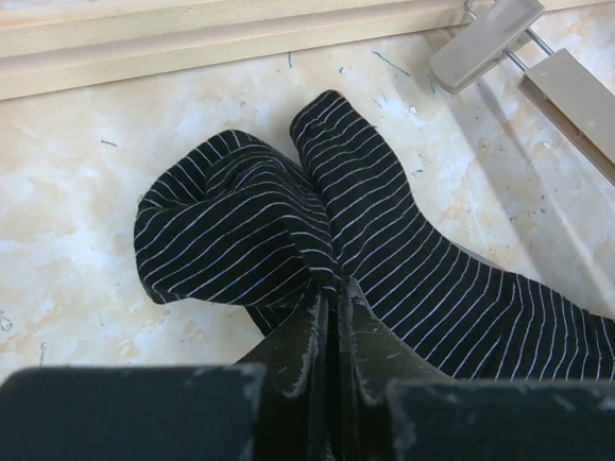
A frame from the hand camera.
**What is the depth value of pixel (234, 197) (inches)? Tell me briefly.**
From the lens, pixel (234, 197) is about 6.5in away.

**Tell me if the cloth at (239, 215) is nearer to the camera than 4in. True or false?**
false

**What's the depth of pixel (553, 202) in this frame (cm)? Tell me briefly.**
Looking through the camera, pixel (553, 202) is about 25.6cm away.

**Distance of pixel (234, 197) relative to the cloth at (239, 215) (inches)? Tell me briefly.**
The real-world distance between the cloth at (239, 215) and pixel (234, 197) is approximately 0.3in.

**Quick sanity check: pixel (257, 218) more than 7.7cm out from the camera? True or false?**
true

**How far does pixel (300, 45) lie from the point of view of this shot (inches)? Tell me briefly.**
In camera coordinates, pixel (300, 45) has a depth of 9.3in.

